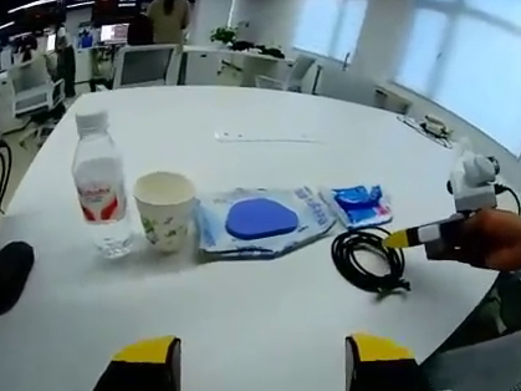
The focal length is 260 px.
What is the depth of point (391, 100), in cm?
215.0
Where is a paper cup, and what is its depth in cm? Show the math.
Location: (163, 194)
Edges: (164, 172), (164, 252)
Span in pixels = 252 - 172 = 80 px
True span ~ 9.4 cm
Depth = focal length * true span / span in pixels = 260 * 9.4 / 80 = 30.6 cm
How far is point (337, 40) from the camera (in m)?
2.97
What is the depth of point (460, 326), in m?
0.30
